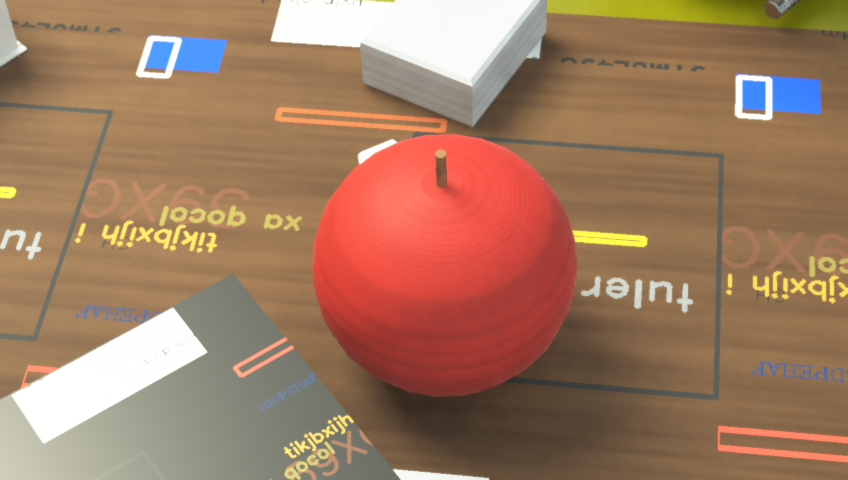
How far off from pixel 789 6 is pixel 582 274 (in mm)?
112

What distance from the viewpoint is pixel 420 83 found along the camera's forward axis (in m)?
0.472

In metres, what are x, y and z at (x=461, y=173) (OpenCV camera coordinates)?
(0.009, -0.015, 0.387)

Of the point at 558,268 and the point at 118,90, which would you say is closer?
the point at 558,268

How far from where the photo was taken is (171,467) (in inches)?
14.78

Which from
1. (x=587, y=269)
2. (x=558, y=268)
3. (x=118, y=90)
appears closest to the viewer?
(x=558, y=268)

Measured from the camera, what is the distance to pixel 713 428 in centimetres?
40.9

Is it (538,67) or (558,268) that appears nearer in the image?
(558,268)

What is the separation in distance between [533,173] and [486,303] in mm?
38

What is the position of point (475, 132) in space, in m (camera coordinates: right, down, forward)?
(0.014, -0.030, 0.474)

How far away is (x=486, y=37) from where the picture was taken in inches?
18.57

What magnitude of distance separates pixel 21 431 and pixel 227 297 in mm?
57

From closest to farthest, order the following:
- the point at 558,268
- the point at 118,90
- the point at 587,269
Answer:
the point at 558,268
the point at 587,269
the point at 118,90

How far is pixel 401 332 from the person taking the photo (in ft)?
1.249

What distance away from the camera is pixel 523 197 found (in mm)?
387

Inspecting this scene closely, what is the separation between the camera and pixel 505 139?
18.58 inches

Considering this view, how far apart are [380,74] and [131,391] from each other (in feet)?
0.437

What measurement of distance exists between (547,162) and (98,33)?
14.2cm

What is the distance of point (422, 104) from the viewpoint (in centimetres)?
47.9

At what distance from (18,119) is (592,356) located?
0.589 feet

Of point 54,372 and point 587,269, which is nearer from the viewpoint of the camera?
point 54,372

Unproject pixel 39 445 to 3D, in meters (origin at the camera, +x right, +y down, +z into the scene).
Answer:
(-0.086, 0.046, 0.380)

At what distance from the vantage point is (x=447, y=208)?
38.0 centimetres
